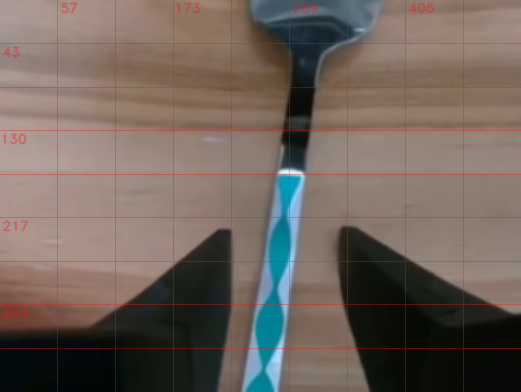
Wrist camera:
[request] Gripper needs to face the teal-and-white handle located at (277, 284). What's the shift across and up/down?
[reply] Left 0.1 cm; down 1.5 cm.
